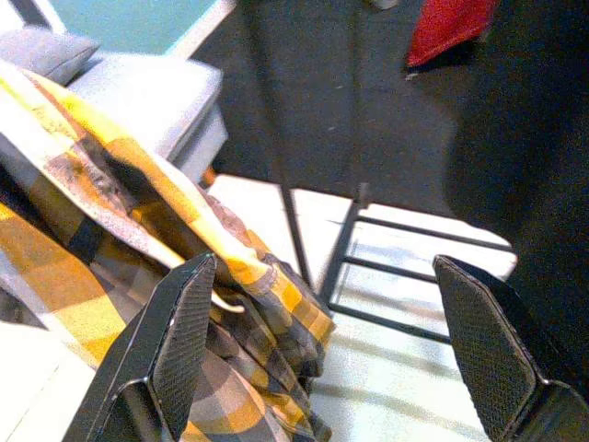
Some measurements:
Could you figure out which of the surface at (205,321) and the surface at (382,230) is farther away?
The surface at (382,230).
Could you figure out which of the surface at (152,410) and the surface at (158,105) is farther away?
The surface at (158,105).
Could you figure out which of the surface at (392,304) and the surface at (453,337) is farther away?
The surface at (392,304).
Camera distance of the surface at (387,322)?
795 millimetres.
